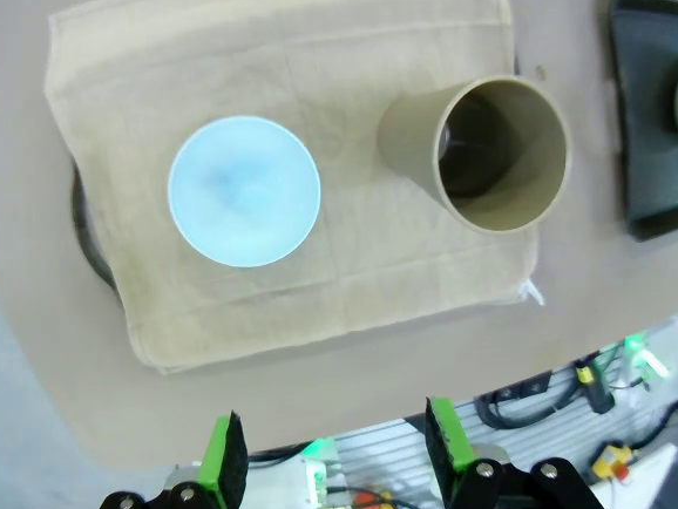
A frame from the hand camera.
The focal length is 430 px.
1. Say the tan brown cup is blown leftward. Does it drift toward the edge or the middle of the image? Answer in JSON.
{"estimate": "the middle"}
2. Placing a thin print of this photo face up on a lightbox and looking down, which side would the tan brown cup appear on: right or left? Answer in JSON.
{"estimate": "right"}
